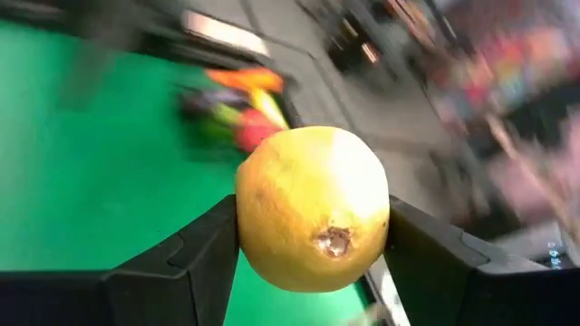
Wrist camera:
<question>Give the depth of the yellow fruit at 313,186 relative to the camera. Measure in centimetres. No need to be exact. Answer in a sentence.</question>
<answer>In camera coordinates, the yellow fruit at 313,186 has a depth of 8 centimetres.</answer>
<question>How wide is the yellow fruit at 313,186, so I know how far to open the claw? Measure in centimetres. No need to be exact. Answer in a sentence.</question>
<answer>The true width of the yellow fruit at 313,186 is 5 centimetres.</answer>
